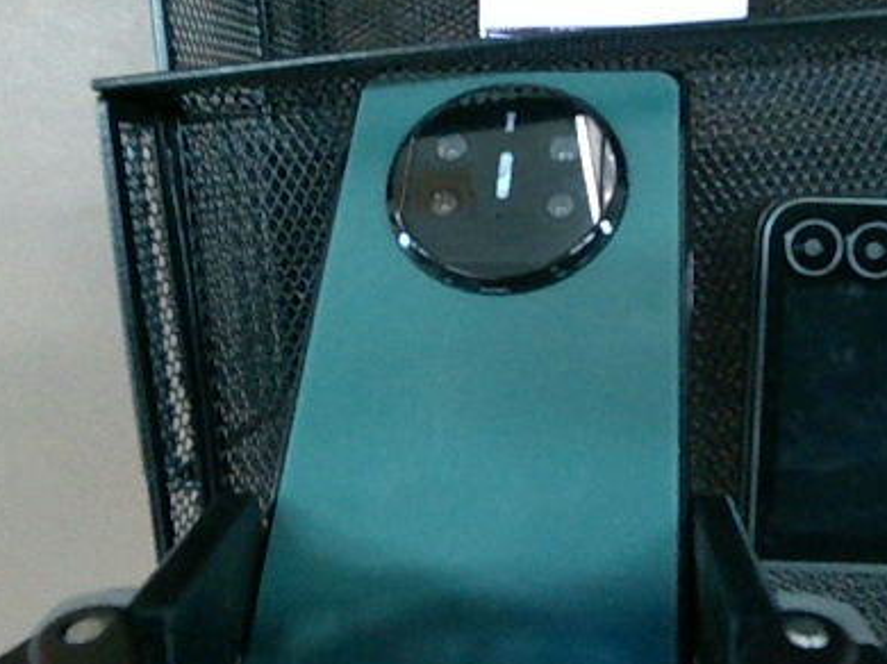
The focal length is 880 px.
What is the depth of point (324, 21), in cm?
32.4
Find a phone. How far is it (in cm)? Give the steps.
Location: (469, 583)
Edges: (296, 410), (678, 415)
Size in the image = √((678 - 296)² + (415 - 410)²) = 382 px
Actual size ≈ 6.4 cm
Distance from the camera = focal length × actual size / size in the image = 880 × 6.4 / 382 = 14.7 cm
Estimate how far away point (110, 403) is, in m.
0.338
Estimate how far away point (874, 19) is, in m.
0.171
